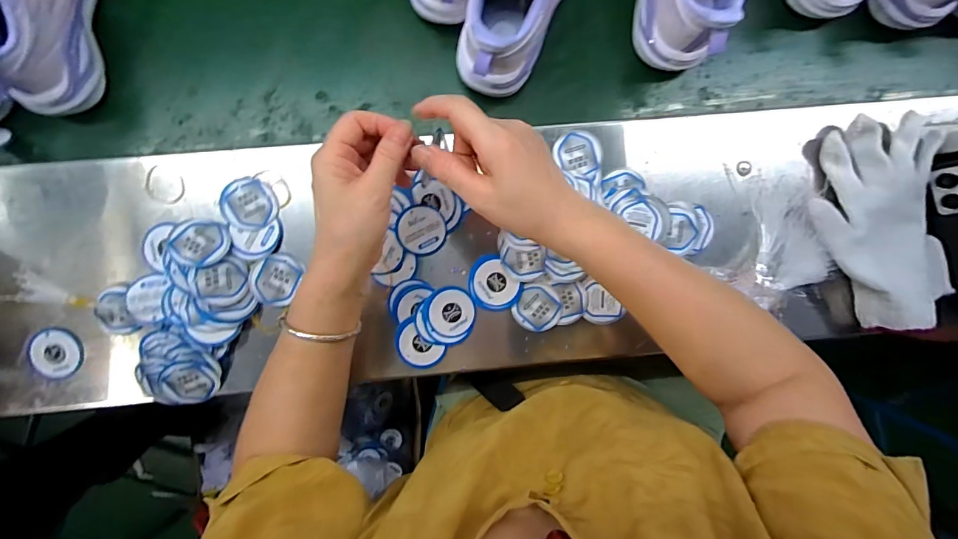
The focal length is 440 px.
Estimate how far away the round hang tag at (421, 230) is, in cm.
43.3
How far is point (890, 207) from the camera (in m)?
0.42
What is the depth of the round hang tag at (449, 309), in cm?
43.4
